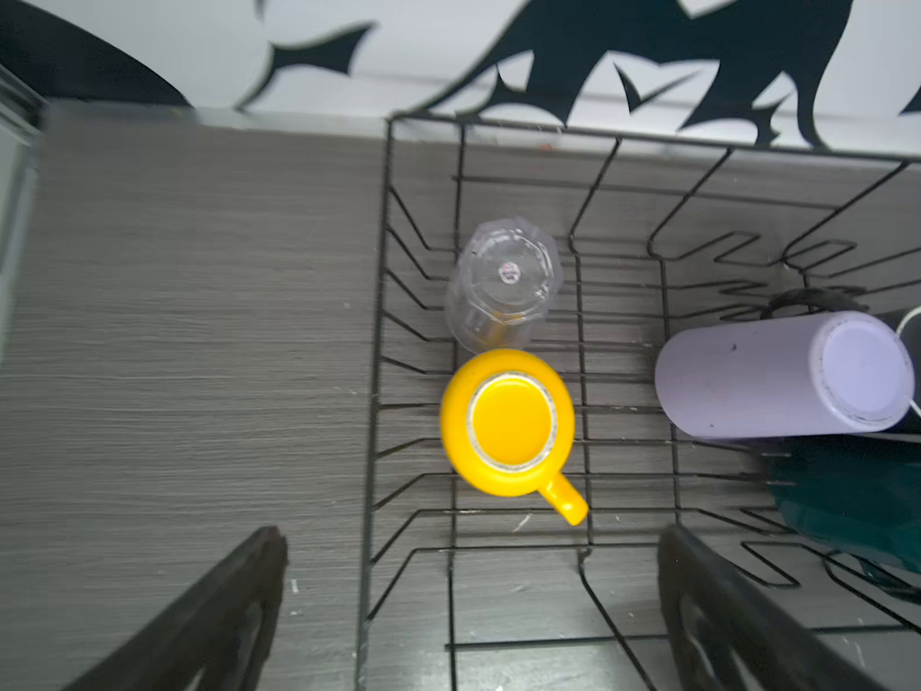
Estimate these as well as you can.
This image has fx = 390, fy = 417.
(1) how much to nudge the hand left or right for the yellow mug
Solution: 0.024 metres right.
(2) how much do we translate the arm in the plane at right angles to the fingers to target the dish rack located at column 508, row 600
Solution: 0.035 metres right and 0.228 metres down.
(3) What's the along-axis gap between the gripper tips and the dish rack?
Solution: Roughly 0.120 metres.
